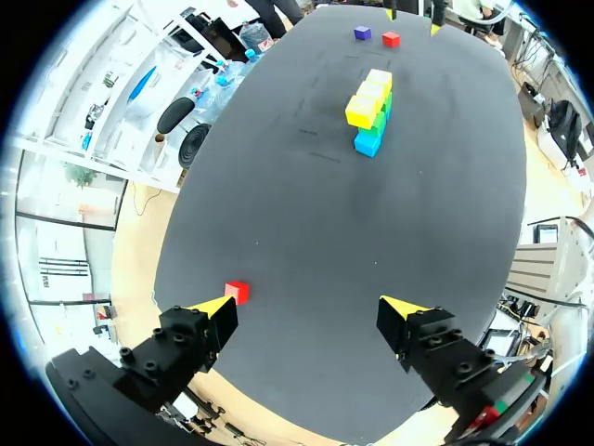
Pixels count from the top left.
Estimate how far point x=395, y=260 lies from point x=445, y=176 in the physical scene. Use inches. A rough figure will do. 6 in
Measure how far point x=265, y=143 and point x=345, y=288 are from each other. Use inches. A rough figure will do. I get 11 in.
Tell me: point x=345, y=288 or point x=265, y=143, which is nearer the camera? Going with point x=345, y=288.
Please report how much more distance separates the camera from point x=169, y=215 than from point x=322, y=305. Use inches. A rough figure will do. Estimated 48 in.
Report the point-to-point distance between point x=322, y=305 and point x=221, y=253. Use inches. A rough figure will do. Best guess: 8 in.
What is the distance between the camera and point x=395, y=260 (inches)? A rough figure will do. I'd say 10 in.
